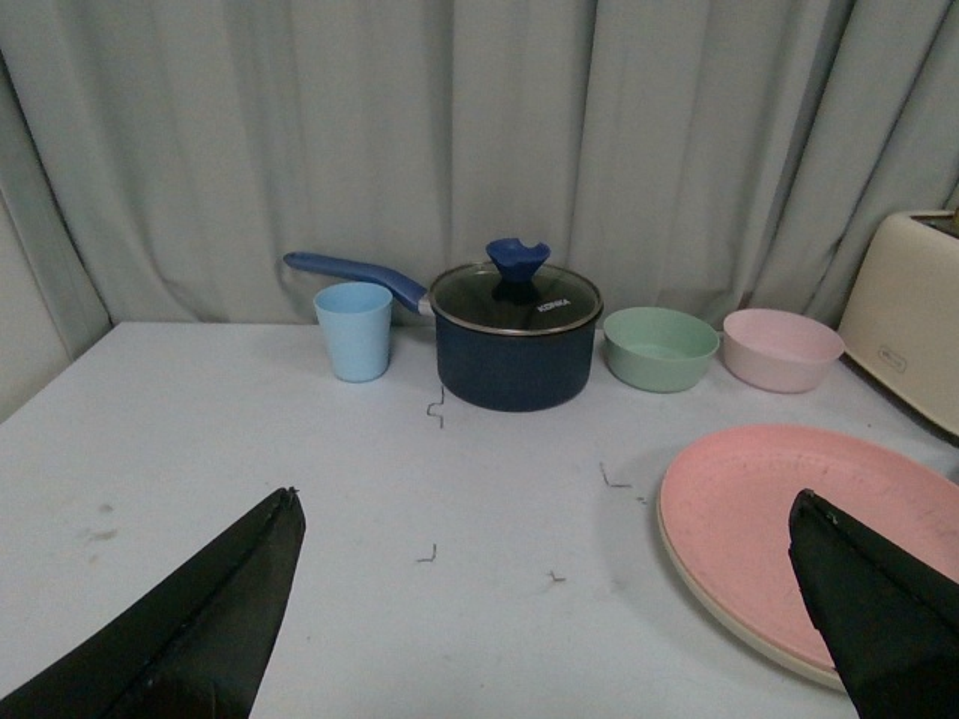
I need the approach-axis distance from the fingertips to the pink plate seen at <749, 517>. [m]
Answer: 0.250 m
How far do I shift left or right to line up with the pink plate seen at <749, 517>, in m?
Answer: right 0.193 m
